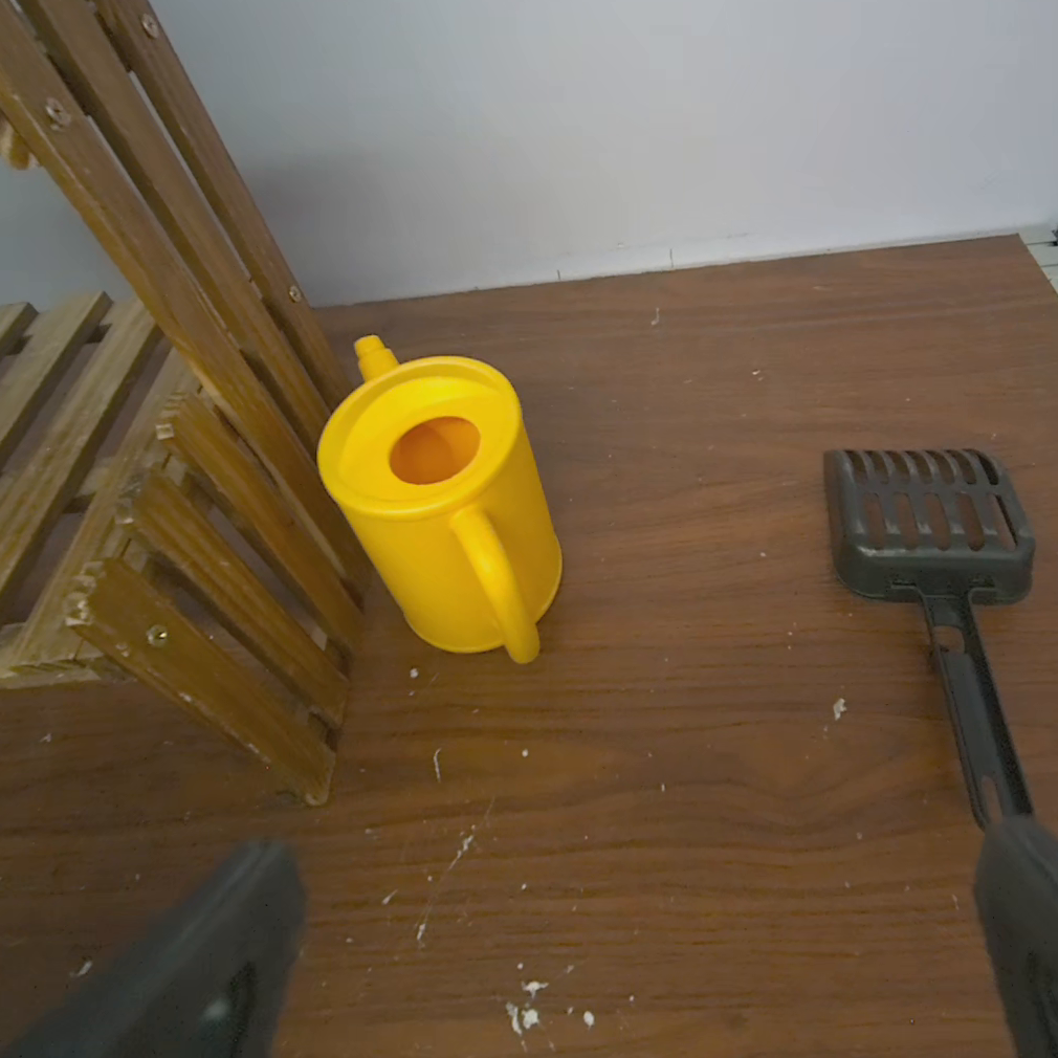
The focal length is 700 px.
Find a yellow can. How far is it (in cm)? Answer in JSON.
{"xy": [440, 497], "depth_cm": 30.0}
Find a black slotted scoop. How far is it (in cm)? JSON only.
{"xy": [933, 519], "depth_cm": 35.7}
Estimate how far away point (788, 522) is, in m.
0.41
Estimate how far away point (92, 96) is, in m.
0.25
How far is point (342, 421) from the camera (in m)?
0.33
